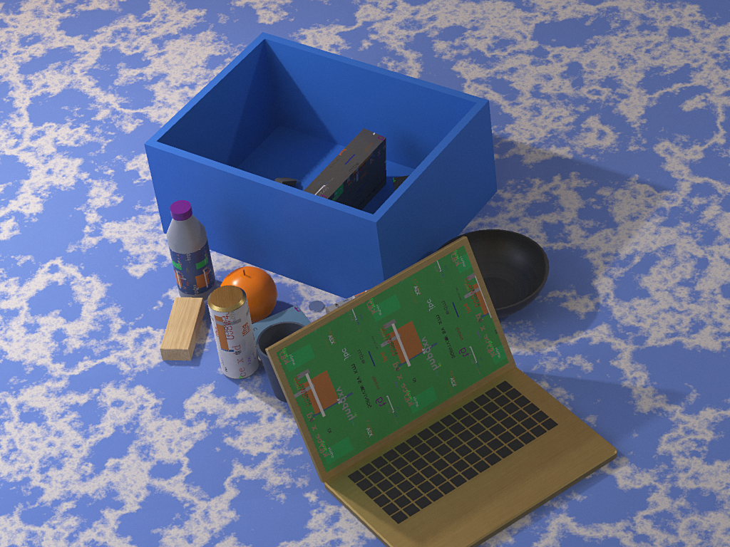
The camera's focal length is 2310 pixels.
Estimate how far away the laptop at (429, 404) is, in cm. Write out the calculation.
Actual size ≈ 35.6 cm
Edge pixels: (360, 295), (507, 526)
Size in the image = √((507 − 360)² + (526 − 295)²) = 274 px
Distance from the camera = focal length × actual size ÷ size in the image = 2310 × 35.6 ÷ 274 = 300.1 cm
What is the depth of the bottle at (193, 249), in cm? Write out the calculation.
Actual size ≈ 5.4 cm
Edge pixels: (170, 255), (208, 246)
Size in the image = √((208 − 170)² + (255 − 246)²) = 39 px
Distance from the camera = focal length × actual size ÷ size in the image = 2310 × 5.4 ÷ 39 = 319.8 cm
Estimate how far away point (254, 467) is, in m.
3.054
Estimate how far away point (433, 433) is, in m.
3.048
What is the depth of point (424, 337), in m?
3.052
